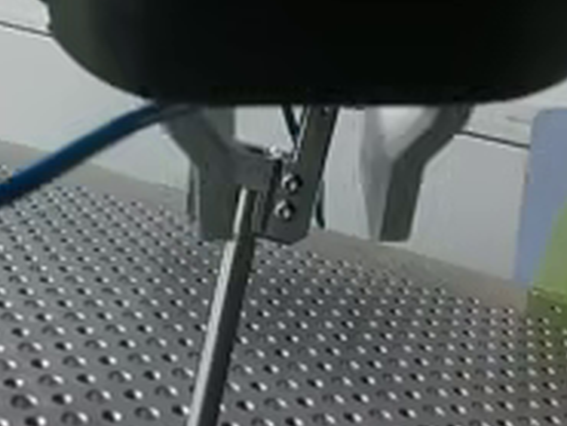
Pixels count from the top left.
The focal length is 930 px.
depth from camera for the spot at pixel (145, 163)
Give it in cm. It's about 115cm away.
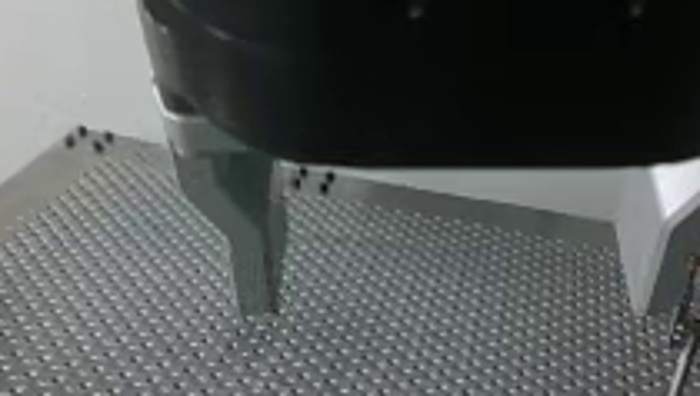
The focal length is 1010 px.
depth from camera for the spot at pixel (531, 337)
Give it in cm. It's about 81cm away.
